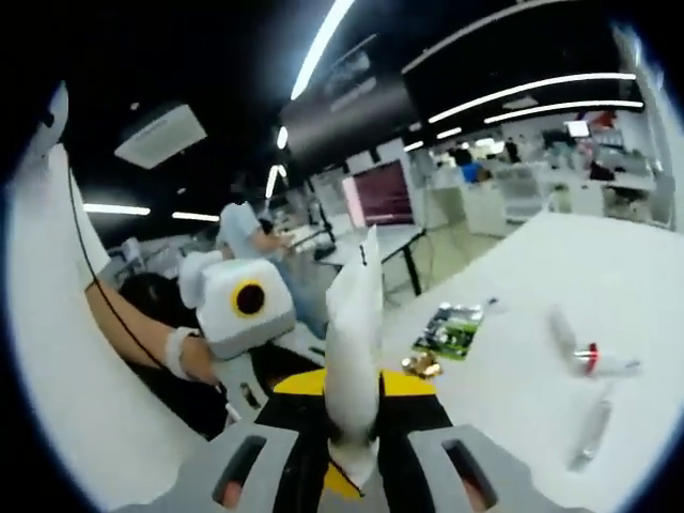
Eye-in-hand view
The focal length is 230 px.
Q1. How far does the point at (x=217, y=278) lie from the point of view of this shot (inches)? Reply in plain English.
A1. It's about 5.0 inches away.

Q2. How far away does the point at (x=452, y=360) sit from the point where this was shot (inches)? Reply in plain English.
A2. 13.9 inches, roughly.

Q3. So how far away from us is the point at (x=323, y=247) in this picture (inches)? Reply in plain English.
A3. The camera is 32.6 inches from the point at (x=323, y=247).

